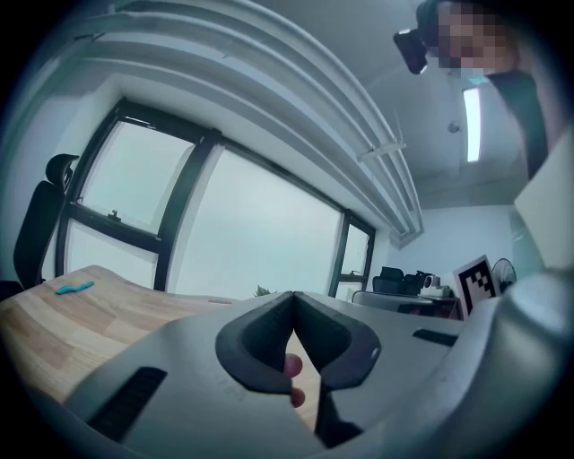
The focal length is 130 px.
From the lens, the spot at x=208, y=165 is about 87.4 cm away.
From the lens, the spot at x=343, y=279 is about 168.5 cm away.
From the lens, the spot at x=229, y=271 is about 97.2 cm away.
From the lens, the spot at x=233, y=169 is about 99.9 cm away.
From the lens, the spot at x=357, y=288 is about 191.9 cm away.
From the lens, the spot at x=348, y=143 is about 93.5 cm away.
